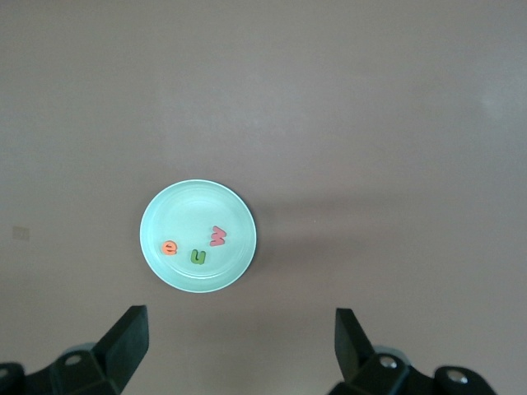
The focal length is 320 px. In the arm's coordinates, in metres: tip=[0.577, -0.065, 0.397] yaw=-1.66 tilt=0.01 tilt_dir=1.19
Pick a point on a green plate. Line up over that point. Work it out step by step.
Green plate: at (160, 216)
Spot straight below the gripper: (258, 206)
Gap right in the image ≈ -0.172 m
Gap up in the image ≈ -0.013 m
Image right, in the arm's axes = (cos(yaw), sin(yaw)) = (cos(-1.66), sin(-1.66)) = (-0.089, -0.996)
Image up, in the arm's axes = (-sin(yaw), cos(yaw)) = (0.996, -0.089)
Move = gap right × image right + gap up × image up = -0.172 × (-0.089, -0.996) + (-0.013) × (0.996, -0.089) = (0.002, 0.172) m
New position = tip + move = (0.577, -0.065) + (0.002, 0.172) = (0.579, 0.107) m
Distance to move = √(0.002² + 0.172²) = 0.172 m
Already lined up (within 0.02 m)? 0.172 ≥ 0.02, so no
